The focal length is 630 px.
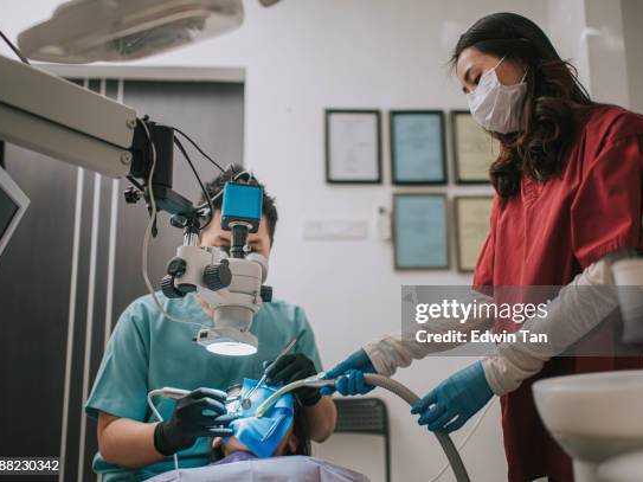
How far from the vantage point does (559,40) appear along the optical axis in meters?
2.51

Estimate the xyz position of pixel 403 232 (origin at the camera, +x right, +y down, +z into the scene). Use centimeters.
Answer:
(32, -3, 248)

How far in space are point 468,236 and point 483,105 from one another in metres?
1.15

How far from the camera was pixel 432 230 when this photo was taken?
249 centimetres

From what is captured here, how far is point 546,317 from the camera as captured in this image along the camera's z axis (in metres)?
1.07

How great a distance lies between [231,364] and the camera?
163 centimetres

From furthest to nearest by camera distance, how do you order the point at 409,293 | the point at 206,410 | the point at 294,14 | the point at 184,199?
the point at 294,14 > the point at 409,293 > the point at 206,410 > the point at 184,199

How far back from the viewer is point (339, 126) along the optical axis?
2.57 meters

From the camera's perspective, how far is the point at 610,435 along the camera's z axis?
1.62ft

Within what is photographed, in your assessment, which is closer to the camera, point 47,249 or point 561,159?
point 561,159

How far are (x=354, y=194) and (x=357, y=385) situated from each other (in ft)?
4.38

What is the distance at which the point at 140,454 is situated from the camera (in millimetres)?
1435

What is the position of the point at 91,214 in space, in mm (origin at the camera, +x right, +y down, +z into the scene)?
(-940, -107, 2611)

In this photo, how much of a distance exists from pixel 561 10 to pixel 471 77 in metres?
1.34

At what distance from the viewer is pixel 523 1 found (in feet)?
8.80

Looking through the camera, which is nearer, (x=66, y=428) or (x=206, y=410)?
(x=206, y=410)

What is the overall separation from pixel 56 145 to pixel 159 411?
87cm

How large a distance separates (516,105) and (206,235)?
2.73 feet

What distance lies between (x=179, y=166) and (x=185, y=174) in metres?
0.08

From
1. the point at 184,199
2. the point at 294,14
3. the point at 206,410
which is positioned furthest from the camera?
the point at 294,14

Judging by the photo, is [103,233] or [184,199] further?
[103,233]

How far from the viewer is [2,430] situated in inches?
94.3

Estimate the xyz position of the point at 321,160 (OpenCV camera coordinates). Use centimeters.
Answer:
(0, -32, 254)
